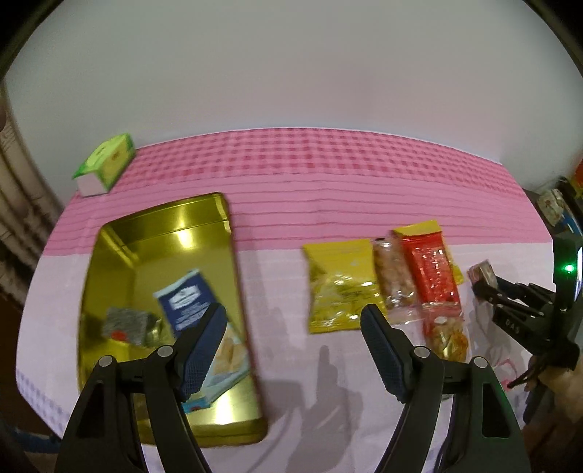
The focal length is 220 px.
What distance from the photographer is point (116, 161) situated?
1.057 feet

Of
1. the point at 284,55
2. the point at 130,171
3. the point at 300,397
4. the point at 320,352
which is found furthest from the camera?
the point at 130,171

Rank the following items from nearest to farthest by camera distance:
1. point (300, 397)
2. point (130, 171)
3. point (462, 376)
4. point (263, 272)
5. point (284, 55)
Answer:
1. point (462, 376)
2. point (300, 397)
3. point (263, 272)
4. point (284, 55)
5. point (130, 171)

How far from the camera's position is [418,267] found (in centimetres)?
20.5

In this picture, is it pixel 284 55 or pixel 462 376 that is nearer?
pixel 462 376

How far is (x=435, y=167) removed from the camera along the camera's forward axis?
359 millimetres

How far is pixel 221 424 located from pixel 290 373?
8.0 cm

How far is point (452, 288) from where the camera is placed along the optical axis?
197mm

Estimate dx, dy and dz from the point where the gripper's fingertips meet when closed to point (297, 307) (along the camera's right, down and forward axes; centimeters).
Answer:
(0.6, 2.4, 7.9)

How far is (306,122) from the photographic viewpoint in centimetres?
40.9

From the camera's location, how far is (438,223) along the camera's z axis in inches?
10.79

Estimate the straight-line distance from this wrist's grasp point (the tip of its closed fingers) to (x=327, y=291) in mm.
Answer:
80

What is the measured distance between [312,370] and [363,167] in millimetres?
305

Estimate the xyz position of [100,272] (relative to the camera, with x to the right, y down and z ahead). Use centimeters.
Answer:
(-22.3, 3.0, 19.0)

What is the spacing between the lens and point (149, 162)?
1.186 ft

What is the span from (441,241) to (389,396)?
176 millimetres

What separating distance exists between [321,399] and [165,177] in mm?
389

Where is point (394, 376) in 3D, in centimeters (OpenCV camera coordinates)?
(3.8, 4.8, 6.7)

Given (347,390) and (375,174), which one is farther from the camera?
(375,174)

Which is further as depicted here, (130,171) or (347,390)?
(130,171)

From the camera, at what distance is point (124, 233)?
22.7 centimetres

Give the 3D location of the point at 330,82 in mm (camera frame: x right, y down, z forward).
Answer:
(75, -314, 339)

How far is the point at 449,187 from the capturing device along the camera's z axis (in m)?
0.323

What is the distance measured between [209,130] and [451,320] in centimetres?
52.1

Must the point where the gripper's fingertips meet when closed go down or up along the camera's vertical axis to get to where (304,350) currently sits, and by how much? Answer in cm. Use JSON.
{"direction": "down", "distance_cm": 5.8}

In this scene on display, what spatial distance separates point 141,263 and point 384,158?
16.44 inches

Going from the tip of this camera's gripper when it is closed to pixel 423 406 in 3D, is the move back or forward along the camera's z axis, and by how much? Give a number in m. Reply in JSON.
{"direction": "back", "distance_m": 0.087}
